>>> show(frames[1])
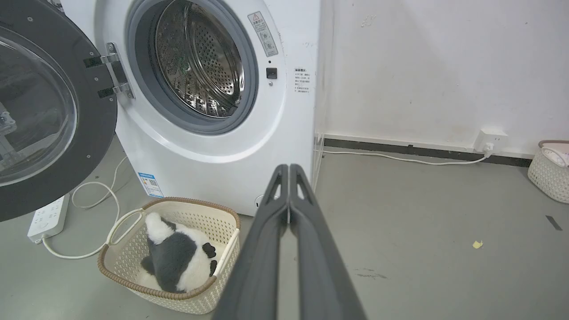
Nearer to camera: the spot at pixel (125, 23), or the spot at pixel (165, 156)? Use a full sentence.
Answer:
In the comparison between the spot at pixel (125, 23) and the spot at pixel (165, 156), the closer to the camera is the spot at pixel (125, 23).
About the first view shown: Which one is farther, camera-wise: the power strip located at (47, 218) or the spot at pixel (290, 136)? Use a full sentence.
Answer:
When the power strip located at (47, 218) and the spot at pixel (290, 136) are compared by camera distance, the farther is the power strip located at (47, 218).
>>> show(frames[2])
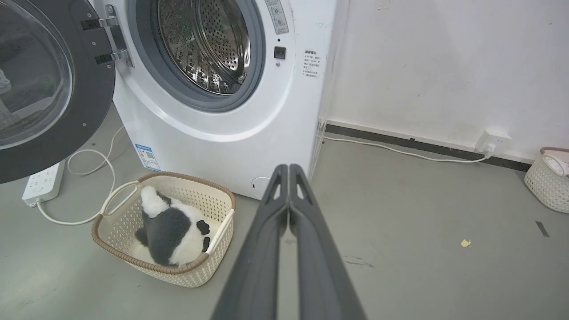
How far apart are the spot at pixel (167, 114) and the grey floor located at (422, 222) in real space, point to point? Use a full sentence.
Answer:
The straight-line distance between the spot at pixel (167, 114) and the grey floor located at (422, 222) is 34.0 inches.
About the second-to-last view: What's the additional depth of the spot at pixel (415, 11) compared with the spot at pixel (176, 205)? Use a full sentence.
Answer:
Along the optical axis, the spot at pixel (415, 11) is offset behind the spot at pixel (176, 205) by 4.3 inches.
